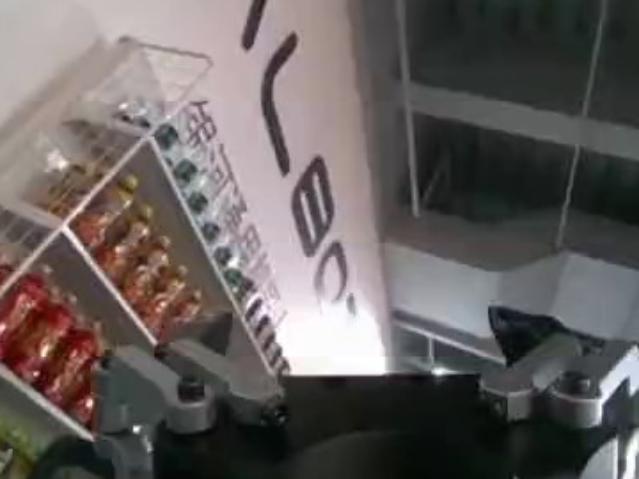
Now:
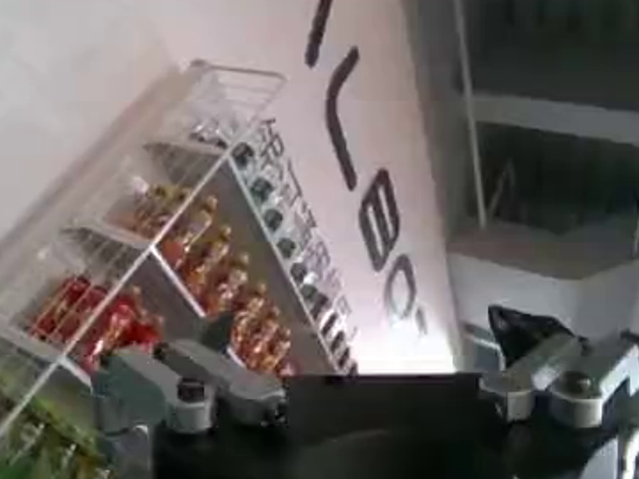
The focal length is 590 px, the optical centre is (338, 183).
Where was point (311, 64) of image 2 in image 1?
[247, 48]
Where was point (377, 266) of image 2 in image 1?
[308, 253]
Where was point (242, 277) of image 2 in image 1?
[162, 259]
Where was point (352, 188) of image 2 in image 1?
[285, 174]
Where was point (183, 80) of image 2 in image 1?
[109, 56]
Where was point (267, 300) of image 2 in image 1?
[188, 283]
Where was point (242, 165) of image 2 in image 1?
[165, 147]
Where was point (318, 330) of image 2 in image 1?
[242, 314]
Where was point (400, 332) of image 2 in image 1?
[330, 318]
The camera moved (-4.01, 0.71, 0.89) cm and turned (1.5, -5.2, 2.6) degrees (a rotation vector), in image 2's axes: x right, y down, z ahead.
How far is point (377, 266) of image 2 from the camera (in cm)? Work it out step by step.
In image 1: (308, 253)
Lens distortion: small
Without the rotation = (308, 253) rotated by (-1.5, 5.2, -2.6) degrees = (365, 269)
Parallax in x = 365 - 377 = -12 px
Pixels from centre = 365 - 338 = 27 px
Depth = (focal length · move right - pixels from centre · move ahead) / parallax = (590 · (-4.01) - 27 · 0.89) / (-12) = (-2365.9 - 24.03) / (-12) = -2389.93 / (-12) = 199.2 cm
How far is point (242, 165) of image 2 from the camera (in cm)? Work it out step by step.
In image 1: (165, 147)
Lens distortion: small
Without the rotation = (165, 147) rotated by (-1.5, 5.2, -2.6) degrees = (221, 170)
Parallax in x = 221 - 242 = -21 px
Pixels from centre = 221 - 338 = -117 px
Depth = (focal length · move right - pixels from centre · move ahead) / parallax = (590 · (-4.01) - (-117) · 0.89) / (-21) = (-2365.9 - (-104.13)) / (-21) = -2261.77 / (-21) = 107.7 cm
